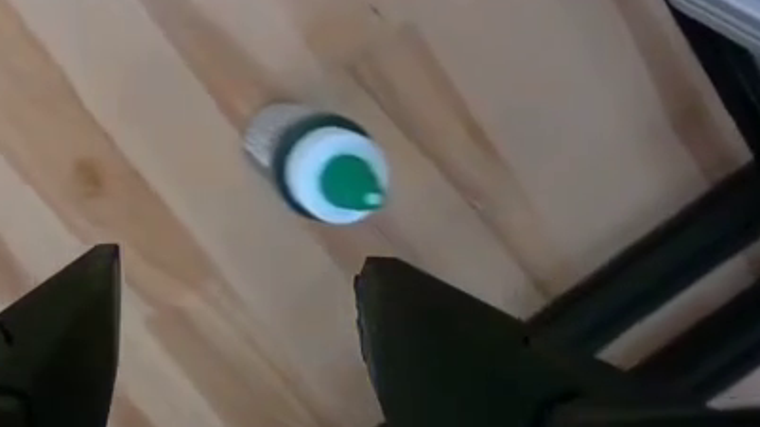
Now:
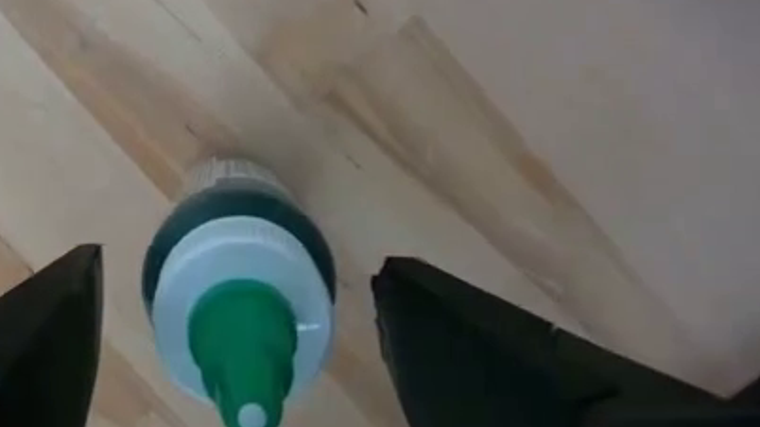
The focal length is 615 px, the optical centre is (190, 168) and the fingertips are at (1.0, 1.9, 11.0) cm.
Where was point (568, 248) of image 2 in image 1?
[490, 181]
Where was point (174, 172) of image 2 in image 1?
[244, 114]
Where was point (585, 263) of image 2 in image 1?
[499, 190]
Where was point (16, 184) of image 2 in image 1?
[132, 110]
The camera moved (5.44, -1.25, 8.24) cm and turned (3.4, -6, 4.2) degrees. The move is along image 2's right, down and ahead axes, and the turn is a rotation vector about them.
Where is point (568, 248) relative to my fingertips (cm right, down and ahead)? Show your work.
Match in image 1: (490, 181)
Lens distortion: small
Without the rotation = (490, 181) rotated by (-3.4, 6, -4.2) degrees = (577, 194)
Disparity in y = 194 − 248 = -54 px
Pixels from centre = 194 − 168 = 26 px
Depth = (focal length × move down − pixels from centre × move ahead) / disparity = (615 × (-1.25) − 26 × 8.24) / (-54) = (-768.75 − 214.24) / (-54) = -982.99 / (-54) = 18.2 cm
Right of the camera = (x − centre x) × depth / focal length = (568 − 190) × 18.2 / 615 = 11.2 cm
Down from the camera = (y − centre y) × depth / focal length = (248 − 168) × 18.2 / 615 = 2.4 cm
Offset = (right, down, depth) − fingertips = (11.2, 2.4, 18.2) − (1.0, 1.9, 11.0) = (10.2, 0.5, 7.2) cm
Between the fingers? no
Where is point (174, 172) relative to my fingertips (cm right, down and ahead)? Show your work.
Match in image 1: (244, 114)
Lens distortion: small
Without the rotation = (244, 114) rotated by (-3.4, 6, -4.2) degrees = (307, 144)
Disparity in x = 307 − 174 = 133 px
Pixels from centre = 307 − 190 = 117 px
Depth = (focal length × move right − pixels from centre × move ahead) / disparity = (615 × 5.44 − 117 × 8.24) / 133 = (3345.6 − 964.08) / 133 = 2381.52 / 133 = 17.9 cm
Right of the camera = (x − centre x) × depth / focal length = (174 − 190) × 17.9 / 615 = -0.5 cm
Down from the camera = (y − centre y) × depth / focal length = (172 − 168) × 17.9 / 615 = 0.1 cm
Offset = (right, down, depth) − fingertips = (-0.5, 0.1, 17.9) − (1.0, 1.9, 11.0) = (-1.5, -1.8, 6.9) cm
Between the fingers? no
